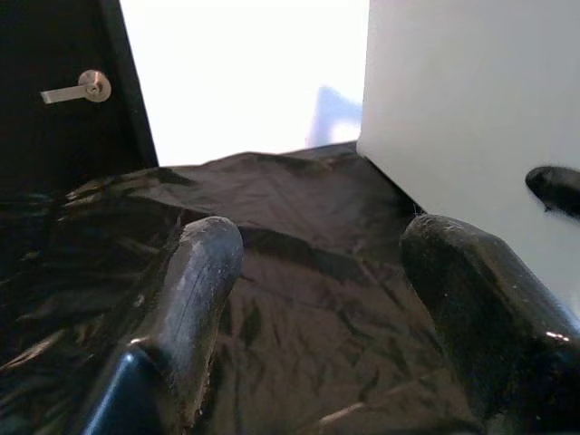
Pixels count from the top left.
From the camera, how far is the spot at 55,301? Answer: The depth is 35.4cm.
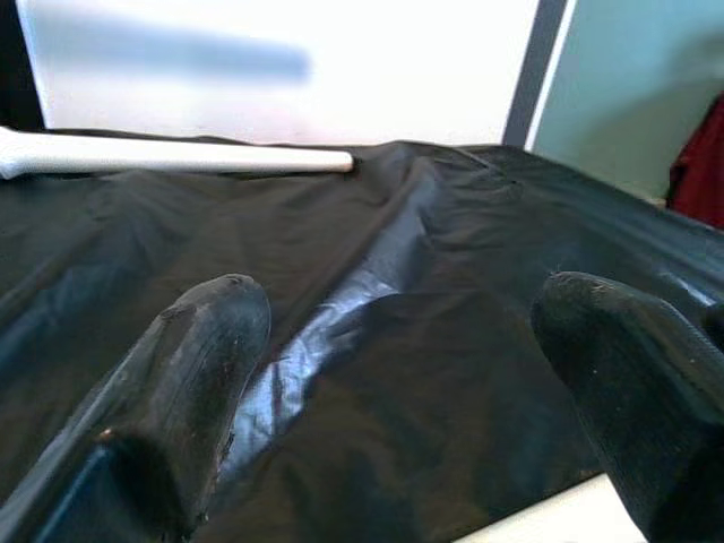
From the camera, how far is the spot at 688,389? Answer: The depth is 6.1cm.
